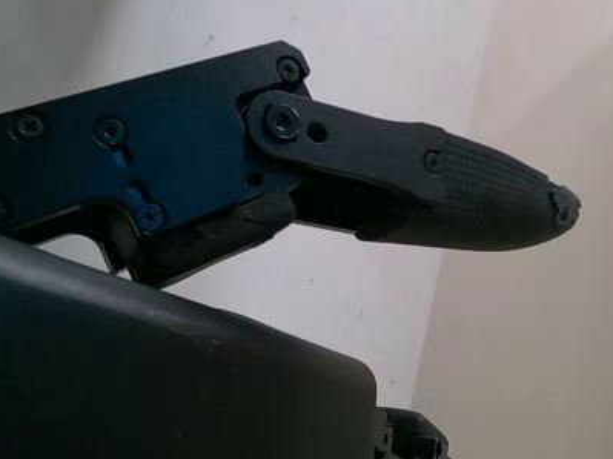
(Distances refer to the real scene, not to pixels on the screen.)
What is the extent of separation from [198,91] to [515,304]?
526mm

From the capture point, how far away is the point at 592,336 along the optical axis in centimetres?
52.9

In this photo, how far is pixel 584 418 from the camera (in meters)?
0.513

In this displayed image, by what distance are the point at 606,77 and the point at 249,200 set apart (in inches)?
24.42

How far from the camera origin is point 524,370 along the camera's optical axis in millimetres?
540

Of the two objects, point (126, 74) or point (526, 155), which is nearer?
point (126, 74)

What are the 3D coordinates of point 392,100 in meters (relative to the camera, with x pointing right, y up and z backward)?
(0.068, 0.102, -0.474)

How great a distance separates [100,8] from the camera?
222 mm

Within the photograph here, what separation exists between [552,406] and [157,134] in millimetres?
528

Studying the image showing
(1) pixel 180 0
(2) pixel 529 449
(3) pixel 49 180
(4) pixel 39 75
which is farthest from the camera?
(2) pixel 529 449

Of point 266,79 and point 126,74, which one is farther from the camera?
point 126,74

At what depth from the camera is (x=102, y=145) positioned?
0.080 metres

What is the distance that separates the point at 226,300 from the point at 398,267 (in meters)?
0.230

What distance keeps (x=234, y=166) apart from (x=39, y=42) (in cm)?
14.9

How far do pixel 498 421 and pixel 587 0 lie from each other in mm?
448

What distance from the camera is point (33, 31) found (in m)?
0.200

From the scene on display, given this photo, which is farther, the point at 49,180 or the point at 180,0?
the point at 180,0

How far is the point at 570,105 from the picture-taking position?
603 mm

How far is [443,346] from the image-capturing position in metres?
0.570

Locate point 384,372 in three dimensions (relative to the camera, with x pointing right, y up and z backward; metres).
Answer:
(0.067, -0.121, -0.515)

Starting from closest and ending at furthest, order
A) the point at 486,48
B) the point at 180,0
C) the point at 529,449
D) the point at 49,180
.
the point at 49,180, the point at 180,0, the point at 529,449, the point at 486,48

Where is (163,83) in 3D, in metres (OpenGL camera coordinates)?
(-0.020, 0.020, -0.085)

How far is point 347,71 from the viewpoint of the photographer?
0.404 m
